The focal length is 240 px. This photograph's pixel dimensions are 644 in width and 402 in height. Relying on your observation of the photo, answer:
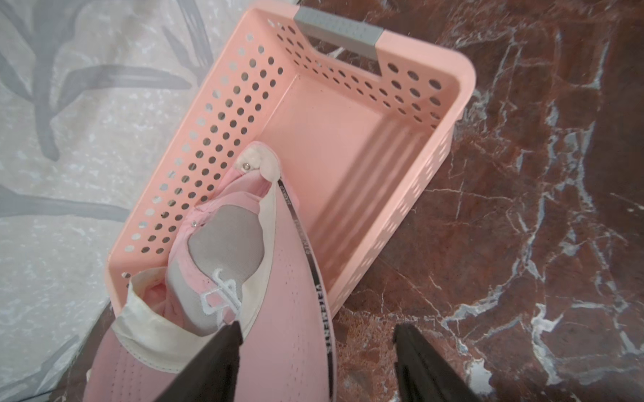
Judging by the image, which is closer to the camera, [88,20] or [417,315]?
[417,315]

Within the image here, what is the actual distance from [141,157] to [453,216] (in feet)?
1.24

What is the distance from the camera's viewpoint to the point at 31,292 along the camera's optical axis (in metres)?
0.32

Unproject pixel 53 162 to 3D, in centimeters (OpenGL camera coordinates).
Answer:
(-30.4, 4.1, -26.7)

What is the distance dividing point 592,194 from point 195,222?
1.027 feet

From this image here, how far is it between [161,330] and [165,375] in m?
0.03

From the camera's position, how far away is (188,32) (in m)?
0.28

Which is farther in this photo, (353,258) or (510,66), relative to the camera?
(510,66)

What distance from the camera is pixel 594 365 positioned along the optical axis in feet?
0.46

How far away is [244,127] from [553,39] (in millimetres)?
278

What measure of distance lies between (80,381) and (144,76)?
451mm

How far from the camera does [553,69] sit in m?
0.18

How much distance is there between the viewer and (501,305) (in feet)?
0.54

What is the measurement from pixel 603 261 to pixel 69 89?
1.516 ft

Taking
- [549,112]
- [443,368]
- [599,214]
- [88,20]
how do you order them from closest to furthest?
[443,368]
[599,214]
[549,112]
[88,20]

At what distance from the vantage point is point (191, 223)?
0.822 feet

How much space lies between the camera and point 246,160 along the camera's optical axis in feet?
0.87

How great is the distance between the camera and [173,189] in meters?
0.26

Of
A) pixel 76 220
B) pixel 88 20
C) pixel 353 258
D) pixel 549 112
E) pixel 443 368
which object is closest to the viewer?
pixel 443 368

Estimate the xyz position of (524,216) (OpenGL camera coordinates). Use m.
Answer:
(0.138, -0.010, -0.168)

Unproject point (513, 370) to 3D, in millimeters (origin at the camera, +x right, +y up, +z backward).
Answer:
(121, -100, -156)

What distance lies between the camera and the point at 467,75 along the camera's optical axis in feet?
0.40

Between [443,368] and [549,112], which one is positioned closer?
[443,368]
